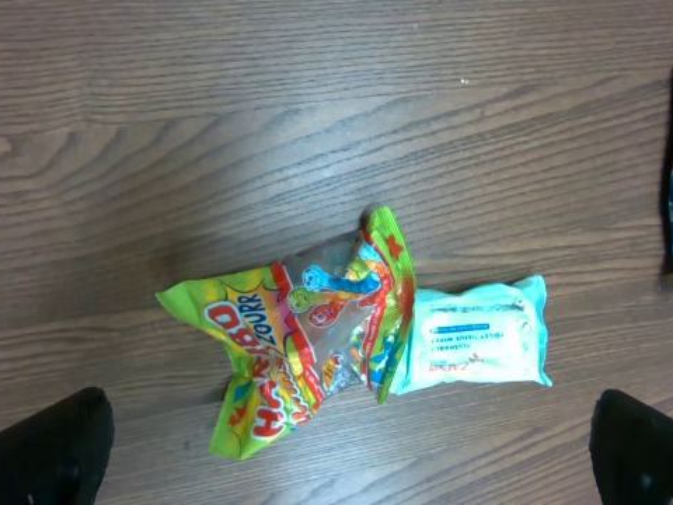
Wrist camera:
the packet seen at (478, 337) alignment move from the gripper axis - right by 9.8 centimeters, down by 12.9 centimeters
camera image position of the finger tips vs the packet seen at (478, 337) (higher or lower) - lower
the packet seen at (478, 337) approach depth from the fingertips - 20.2 centimeters
